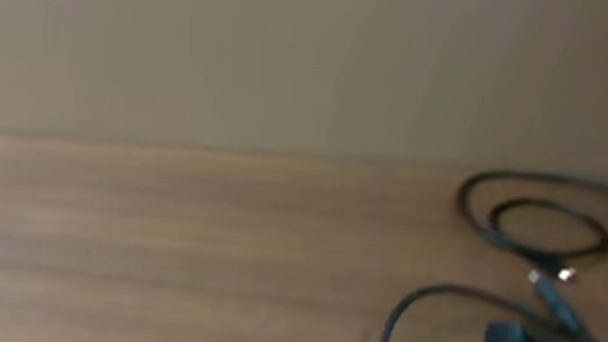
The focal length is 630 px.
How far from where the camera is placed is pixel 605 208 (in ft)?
2.031

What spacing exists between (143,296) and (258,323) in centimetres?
9.1

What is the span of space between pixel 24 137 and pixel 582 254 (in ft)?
1.873

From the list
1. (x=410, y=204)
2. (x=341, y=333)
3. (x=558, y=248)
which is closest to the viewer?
(x=341, y=333)

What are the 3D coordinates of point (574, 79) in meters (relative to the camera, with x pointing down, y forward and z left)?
(-0.087, 0.625, -0.247)

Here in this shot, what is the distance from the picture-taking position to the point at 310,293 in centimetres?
49.0

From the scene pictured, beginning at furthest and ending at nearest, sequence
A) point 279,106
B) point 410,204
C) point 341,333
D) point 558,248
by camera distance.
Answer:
1. point 279,106
2. point 410,204
3. point 558,248
4. point 341,333

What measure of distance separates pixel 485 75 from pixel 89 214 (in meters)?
0.398

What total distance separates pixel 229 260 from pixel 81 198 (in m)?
0.173

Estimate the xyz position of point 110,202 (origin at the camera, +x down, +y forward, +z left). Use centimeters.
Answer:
(3.1, 58.1, 18.5)

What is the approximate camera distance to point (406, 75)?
2.070 ft

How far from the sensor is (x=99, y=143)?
686 mm

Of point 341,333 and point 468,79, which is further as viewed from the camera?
point 468,79

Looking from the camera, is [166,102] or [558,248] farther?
[166,102]

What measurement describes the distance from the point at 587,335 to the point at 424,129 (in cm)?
25.5

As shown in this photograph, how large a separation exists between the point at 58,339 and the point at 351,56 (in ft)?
1.229

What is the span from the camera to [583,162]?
666mm

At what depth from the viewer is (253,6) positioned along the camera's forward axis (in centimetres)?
60.3

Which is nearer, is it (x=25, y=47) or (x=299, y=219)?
(x=299, y=219)

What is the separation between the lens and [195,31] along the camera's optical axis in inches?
24.37

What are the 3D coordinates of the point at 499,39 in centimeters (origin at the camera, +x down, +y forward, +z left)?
(-12.4, 60.9, -17.8)

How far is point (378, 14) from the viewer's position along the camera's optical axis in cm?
60.3

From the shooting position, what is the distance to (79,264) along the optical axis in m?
0.498
